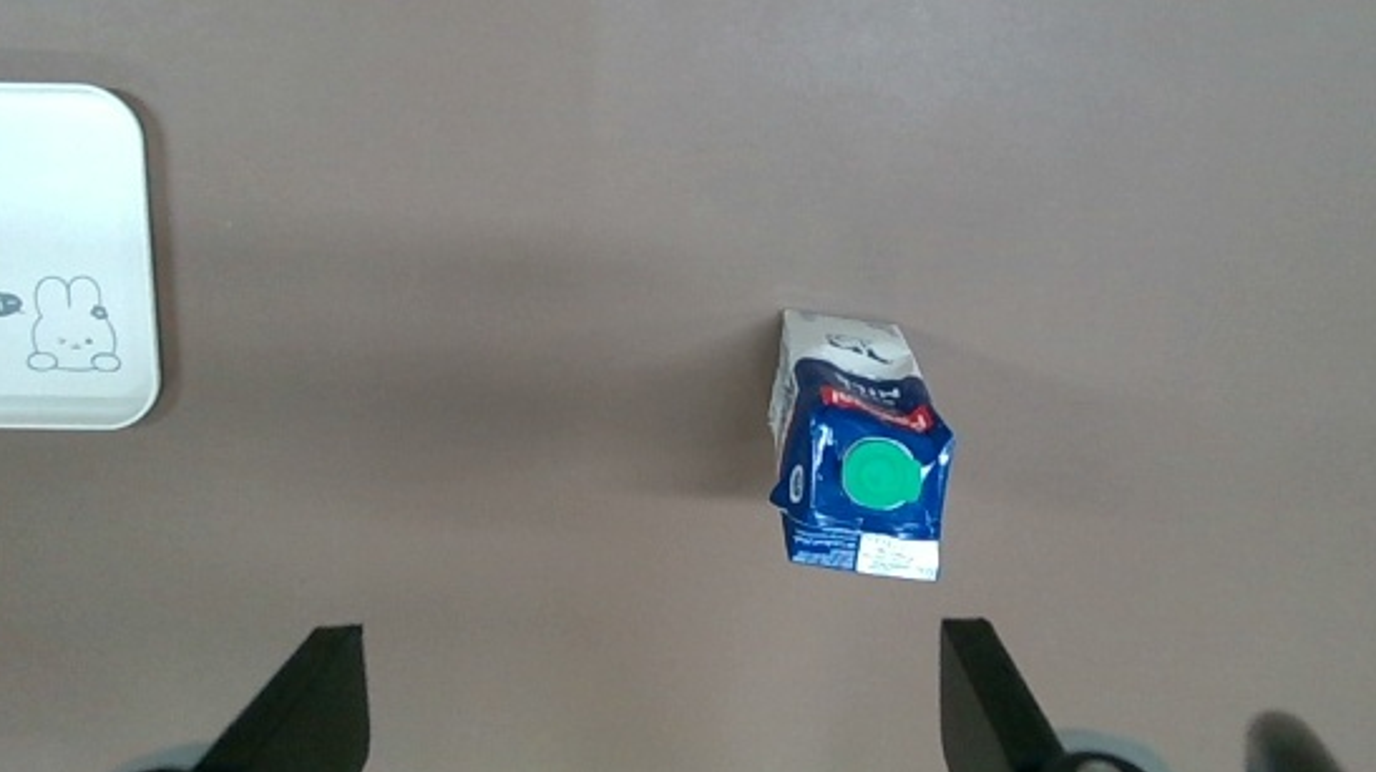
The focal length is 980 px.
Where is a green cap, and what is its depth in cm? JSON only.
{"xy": [881, 479], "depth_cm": 43.8}
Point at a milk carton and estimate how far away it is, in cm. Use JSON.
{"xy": [859, 431], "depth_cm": 45.2}
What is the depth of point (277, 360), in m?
0.636
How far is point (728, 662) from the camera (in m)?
0.676
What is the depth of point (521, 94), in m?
0.610
